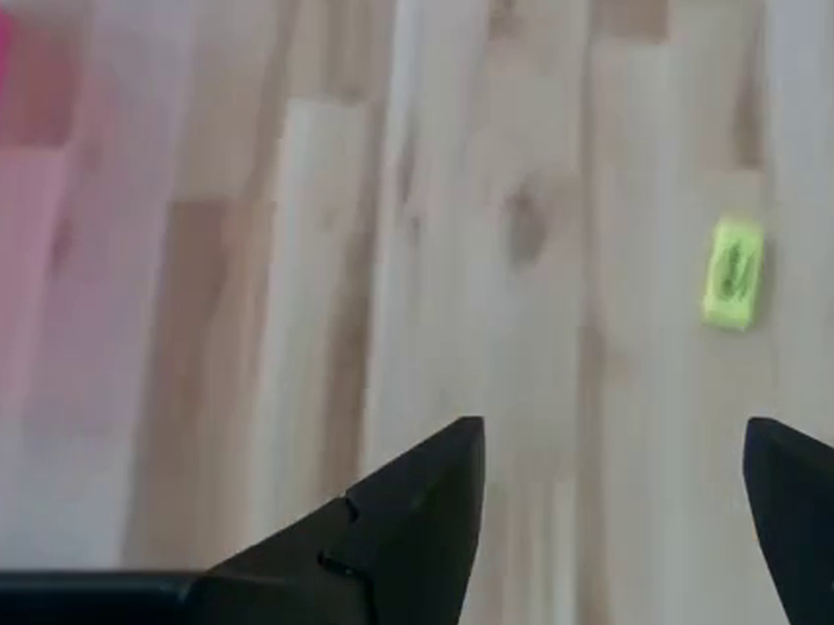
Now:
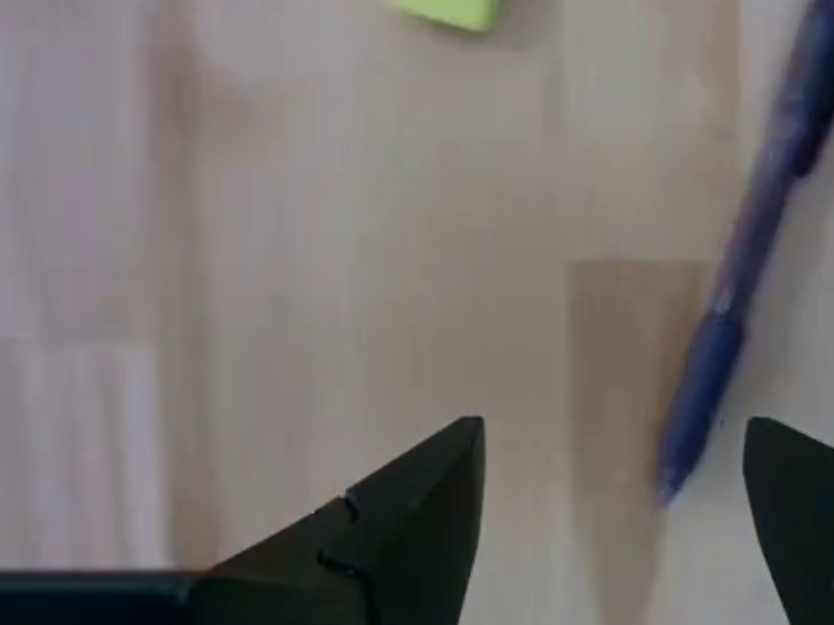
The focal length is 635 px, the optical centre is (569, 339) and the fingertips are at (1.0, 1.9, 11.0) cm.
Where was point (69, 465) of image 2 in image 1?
[524, 547]
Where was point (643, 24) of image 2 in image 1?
[816, 324]
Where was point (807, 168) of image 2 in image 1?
out of view
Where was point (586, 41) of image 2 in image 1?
[790, 334]
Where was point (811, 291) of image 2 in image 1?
out of view
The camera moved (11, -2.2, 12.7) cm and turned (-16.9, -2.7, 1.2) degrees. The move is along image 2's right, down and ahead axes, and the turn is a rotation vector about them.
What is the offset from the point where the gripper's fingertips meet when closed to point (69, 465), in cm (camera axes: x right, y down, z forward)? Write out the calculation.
Same point in image 1: (524, 547)
Lens distortion: small
Corrected for the turn = (524, 547) rotated by (16.9, 2.7, -1.2) degrees = (558, 353)
Shift in x = 558 - 69 = 489 px
Pixels from centre = 558 - 569 = -11 px
Depth = (focal length * move right - pixels from centre * move ahead) / shift = (635 * 11 - (-11) * 12.7) / 489 = (6985 - (-139.7)) / 489 = 7124.7 / 489 = 14.6 cm
Right of the camera: about -11.7 cm
Down from the camera: about 2.9 cm
Offset = (right, down, depth) - fingertips = (-11.7, 2.9, 14.6) - (1.0, 1.9, 11.0) = (-12.7, 1.0, 3.6) cm
If I closed now, would that point be between the fingertips? no
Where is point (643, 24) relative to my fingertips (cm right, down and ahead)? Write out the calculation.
Same point in image 1: (816, 324)
Lens distortion: small
Corrected for the turn = (816, 324) rotated by (16.9, 2.7, -1.2) degrees = (864, 121)
Shift in x = 864 - 643 = 221 px
Pixels from centre = 864 - 569 = 295 px
Depth = (focal length * move right - pixels from centre * move ahead) / shift = (635 * 11 - 295 * 12.7) / 221 = (6985 - 3746.5) / 221 = 3238.5 / 221 = 14.7 cm
Right of the camera = (x - centre x) * depth / focal length = (643 - 569) * 14.7 / 635 = 1.7 cm
Down from the camera = (y - centre y) * depth / focal length = (24 - 339) * 14.7 / 635 = -7.3 cm
Offset = (right, down, depth) - fingertips = (1.7, -7.3, 14.7) - (1.0, 1.9, 11.0) = (0.7, -9.2, 3.7) cm
If I closed now, would that point be between the fingertips? no
